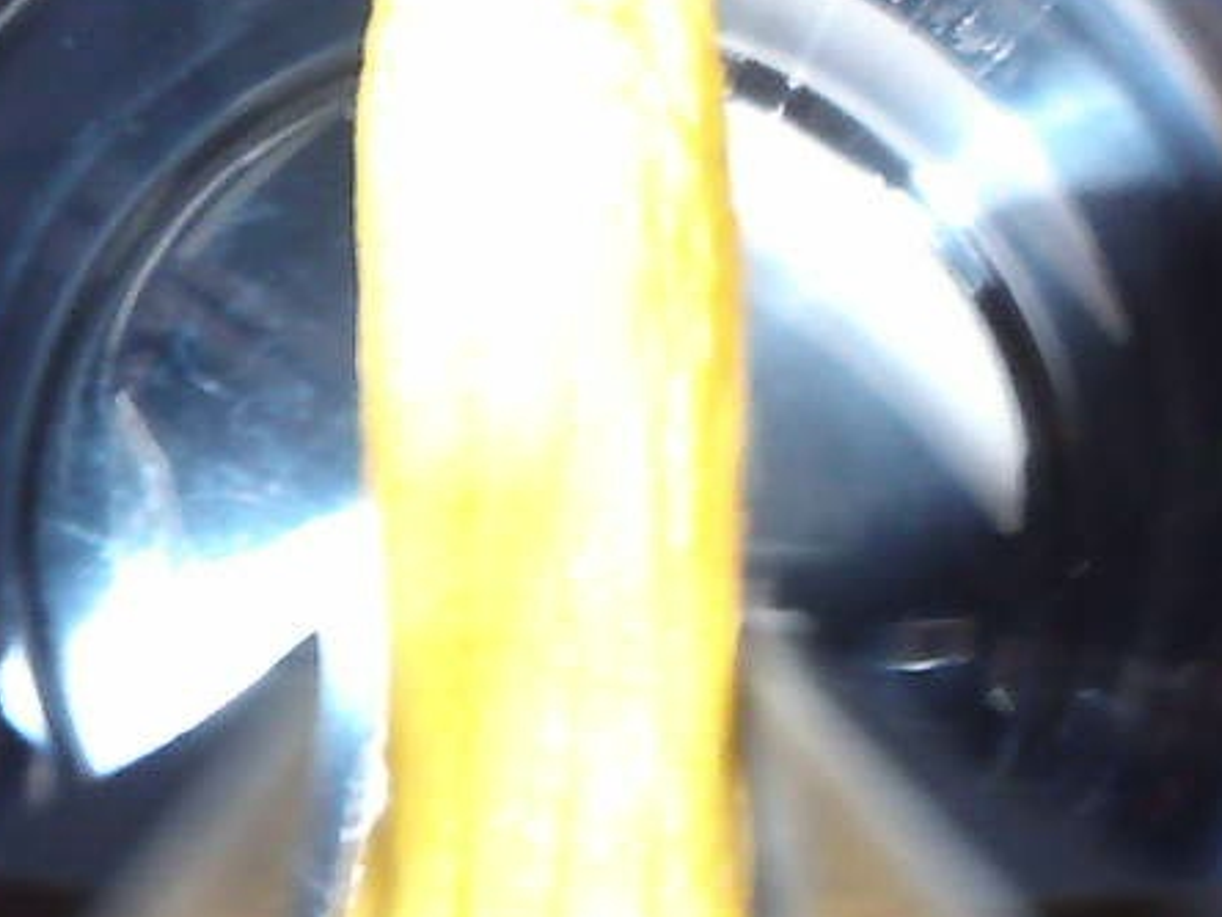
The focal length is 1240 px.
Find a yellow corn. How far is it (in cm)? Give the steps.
Location: (549, 375)
Endpoints: (361, 419), (744, 419)
Size in pixels = 744 - 361 = 383 px
Physical size ~ 3.4 cm
Depth = focal length * physical size / size in pixels = 1240 * 3.4 / 383 = 11.0 cm
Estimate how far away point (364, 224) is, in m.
0.11
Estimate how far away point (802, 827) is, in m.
0.10
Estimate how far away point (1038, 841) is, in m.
0.09
